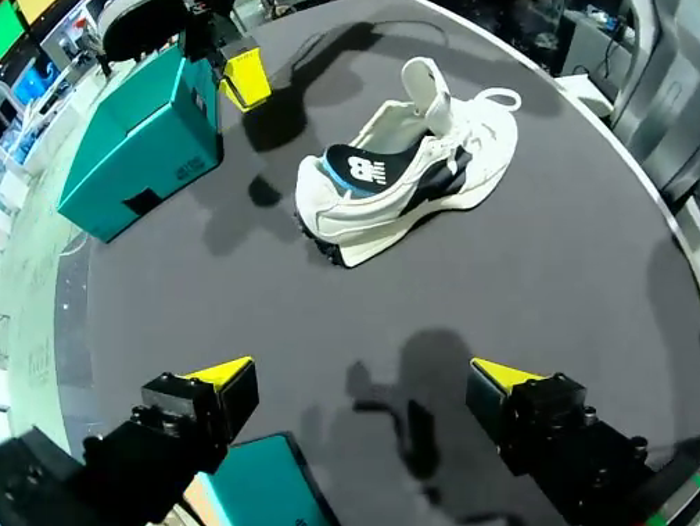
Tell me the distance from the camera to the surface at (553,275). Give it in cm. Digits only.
27.0
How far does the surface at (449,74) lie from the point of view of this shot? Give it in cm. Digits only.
42.0
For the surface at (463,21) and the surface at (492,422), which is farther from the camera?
surface at (463,21)
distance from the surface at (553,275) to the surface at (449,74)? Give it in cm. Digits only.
38.5
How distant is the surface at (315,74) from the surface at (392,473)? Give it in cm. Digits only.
62.8
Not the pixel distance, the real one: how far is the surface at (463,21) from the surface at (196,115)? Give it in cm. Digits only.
66.2
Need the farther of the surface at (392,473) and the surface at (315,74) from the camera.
surface at (315,74)
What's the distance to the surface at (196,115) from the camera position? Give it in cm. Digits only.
37.4
